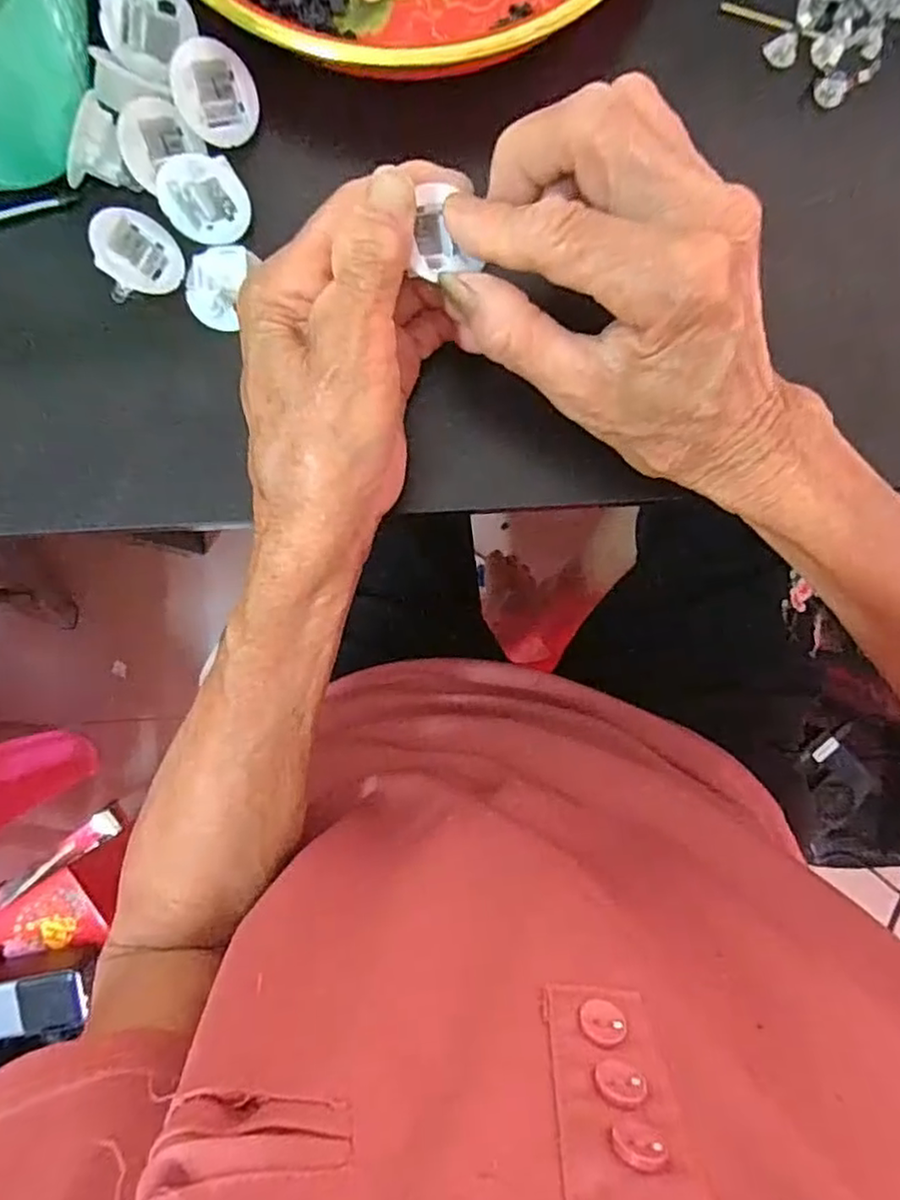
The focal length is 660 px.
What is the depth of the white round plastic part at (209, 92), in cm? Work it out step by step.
Opposite edges: (214, 39), (214, 147)
Physical span: about 4.1 cm
Span in the image = 147 - 39 = 108 px
Depth = focal length * physical span / span in the image = 660 * 4.1 / 108 = 25.1 cm
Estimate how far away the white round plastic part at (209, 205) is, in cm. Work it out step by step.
Opposite edges: (156, 199), (249, 199)
Physical span: about 3.5 cm
Span in the image = 249 - 156 = 93 px
Depth = focal length * physical span / span in the image = 660 * 3.5 / 93 = 24.8 cm
